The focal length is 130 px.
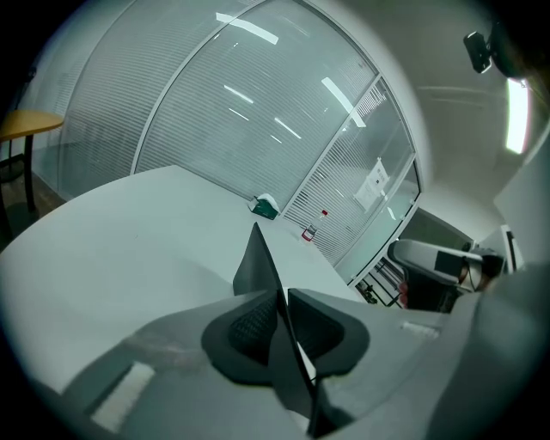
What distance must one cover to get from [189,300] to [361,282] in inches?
112.14

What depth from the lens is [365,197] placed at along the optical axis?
1130 millimetres

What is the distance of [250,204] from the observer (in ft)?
2.359

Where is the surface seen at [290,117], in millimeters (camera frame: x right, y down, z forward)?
(89, -643, 671)

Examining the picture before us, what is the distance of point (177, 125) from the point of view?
52.5 cm

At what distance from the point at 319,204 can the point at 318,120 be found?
61.8 centimetres

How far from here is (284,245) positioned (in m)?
0.562

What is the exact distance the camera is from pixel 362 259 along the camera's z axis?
5.682 ft

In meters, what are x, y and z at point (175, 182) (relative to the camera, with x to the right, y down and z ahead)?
(-0.420, -0.162, 0.449)

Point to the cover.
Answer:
(255, 266)

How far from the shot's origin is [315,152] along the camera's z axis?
0.821m

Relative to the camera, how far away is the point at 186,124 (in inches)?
21.13

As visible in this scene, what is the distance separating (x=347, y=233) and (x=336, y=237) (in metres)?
0.152

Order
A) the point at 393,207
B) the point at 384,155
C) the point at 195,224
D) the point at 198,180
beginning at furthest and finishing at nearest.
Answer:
1. the point at 393,207
2. the point at 384,155
3. the point at 198,180
4. the point at 195,224

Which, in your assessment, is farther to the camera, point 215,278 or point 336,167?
point 336,167

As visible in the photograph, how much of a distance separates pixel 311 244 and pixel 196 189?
2.312 ft

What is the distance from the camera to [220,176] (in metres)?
0.741

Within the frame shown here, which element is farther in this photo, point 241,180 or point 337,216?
point 337,216
